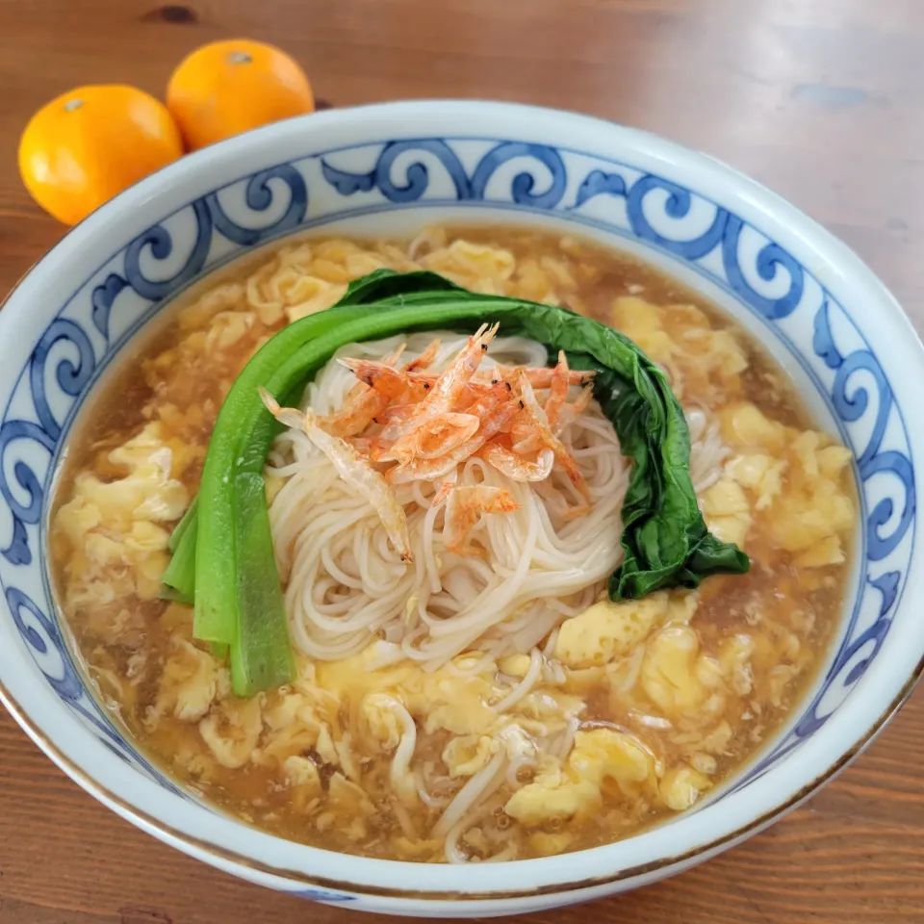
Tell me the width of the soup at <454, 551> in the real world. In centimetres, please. Roughly 18cm
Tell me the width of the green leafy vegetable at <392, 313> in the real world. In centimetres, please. Roughly 10cm
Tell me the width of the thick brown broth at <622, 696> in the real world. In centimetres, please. Roughly 18cm
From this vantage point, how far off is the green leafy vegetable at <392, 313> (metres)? Roughly 0.33m
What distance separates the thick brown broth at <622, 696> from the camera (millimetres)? Roughly 290mm
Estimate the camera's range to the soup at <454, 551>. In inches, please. Roughly 12in
